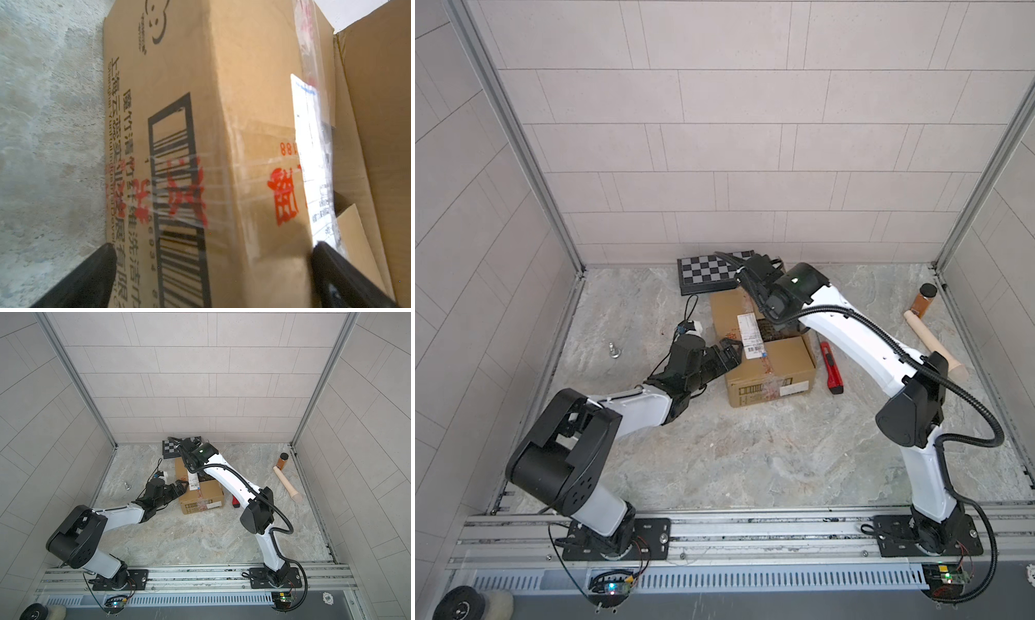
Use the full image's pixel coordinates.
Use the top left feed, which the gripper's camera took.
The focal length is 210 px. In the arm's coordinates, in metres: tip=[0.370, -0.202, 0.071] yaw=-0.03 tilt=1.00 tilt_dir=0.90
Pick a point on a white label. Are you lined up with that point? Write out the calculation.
White label: at (308, 162)
Spot straight below the gripper: (210, 255)
Error right in the picture ≈ 0.037 m
Error up in the picture ≈ 0.039 m
Picture right, in the arm's axes = (cos(yaw), sin(yaw)) = (cos(-0.03), sin(-0.03)) = (1.000, -0.030)
Picture up, in the arm's axes = (-sin(yaw), cos(yaw)) = (0.030, 1.000)
Move = error right × picture right + error up × picture up = 0.037 × (1.000, -0.030) + 0.039 × (0.030, 1.000) = (0.038, 0.038) m
New position = tip + move = (0.370, -0.202) + (0.038, 0.038) = (0.408, -0.164) m
Distance to move = √(0.038² + 0.038²) = 0.054 m
Lined up (within 0.02 m)? 0.054 ≥ 0.02, so no
